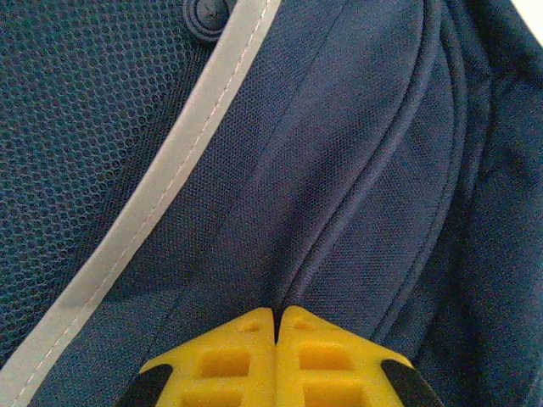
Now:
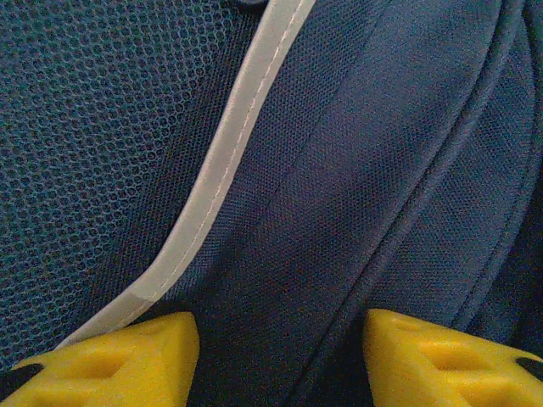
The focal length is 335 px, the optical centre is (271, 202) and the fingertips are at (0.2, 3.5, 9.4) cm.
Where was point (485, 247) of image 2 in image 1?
[412, 247]
